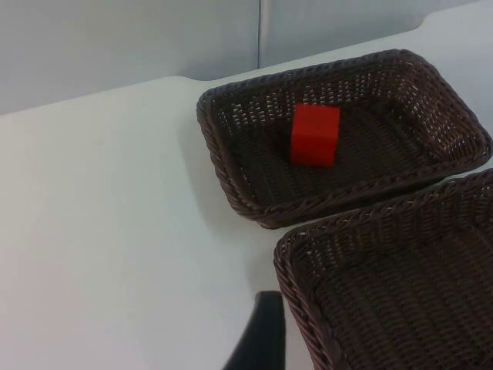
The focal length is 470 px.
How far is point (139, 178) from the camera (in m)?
0.560
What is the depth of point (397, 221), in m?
0.470
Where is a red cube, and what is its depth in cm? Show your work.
Location: (314, 135)
Endpoints: (311, 166), (318, 105)
Size in pixels = sqrt((318 - 311)**2 + (166 - 105)**2) = 61 px
True size ~ 6.8 cm
Depth = focal length * true size / size in pixels = 470 * 6.8 / 61 = 52.4 cm
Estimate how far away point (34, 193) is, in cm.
54.5
